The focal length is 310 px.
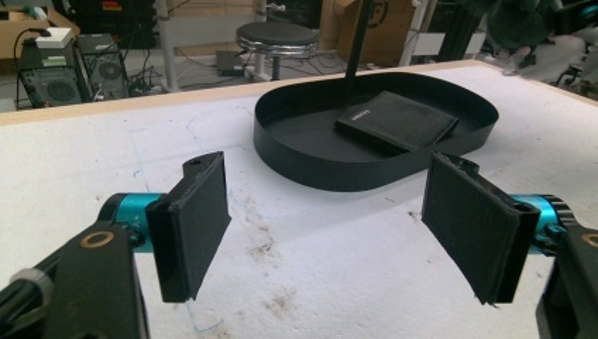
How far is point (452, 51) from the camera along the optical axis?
5.425ft

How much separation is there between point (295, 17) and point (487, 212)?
8.758 ft

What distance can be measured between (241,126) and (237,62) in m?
2.018

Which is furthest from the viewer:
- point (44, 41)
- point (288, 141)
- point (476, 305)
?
point (44, 41)

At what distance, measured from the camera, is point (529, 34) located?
0.301 m

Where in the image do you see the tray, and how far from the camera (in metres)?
[332,173], 0.243 metres

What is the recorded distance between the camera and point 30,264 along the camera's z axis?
17.3 centimetres

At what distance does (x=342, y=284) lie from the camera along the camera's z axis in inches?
7.25

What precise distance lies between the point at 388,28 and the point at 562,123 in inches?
90.51

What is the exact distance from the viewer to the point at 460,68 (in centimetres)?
61.6

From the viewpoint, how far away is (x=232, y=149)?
289 mm

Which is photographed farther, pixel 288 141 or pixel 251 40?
pixel 251 40

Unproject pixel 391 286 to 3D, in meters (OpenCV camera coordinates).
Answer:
(0.057, 0.071, 0.187)

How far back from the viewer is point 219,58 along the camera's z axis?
218.3 centimetres

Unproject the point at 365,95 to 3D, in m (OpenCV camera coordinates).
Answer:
(0.089, -0.099, 0.409)

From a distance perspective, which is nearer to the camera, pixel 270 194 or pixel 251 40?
pixel 270 194

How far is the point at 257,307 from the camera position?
0.168 meters

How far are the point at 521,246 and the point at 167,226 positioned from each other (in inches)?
3.23
